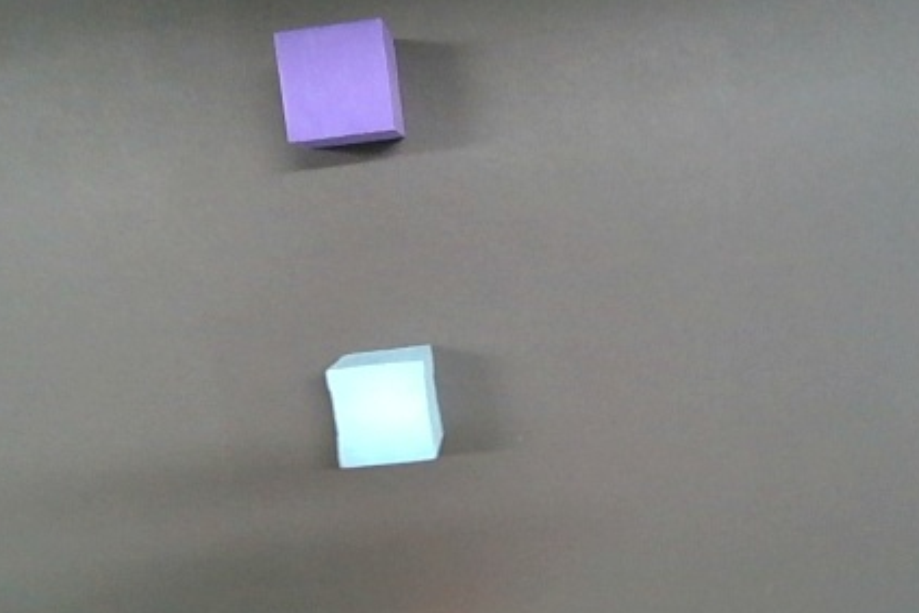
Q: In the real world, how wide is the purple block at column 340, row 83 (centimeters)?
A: ~6.5 cm
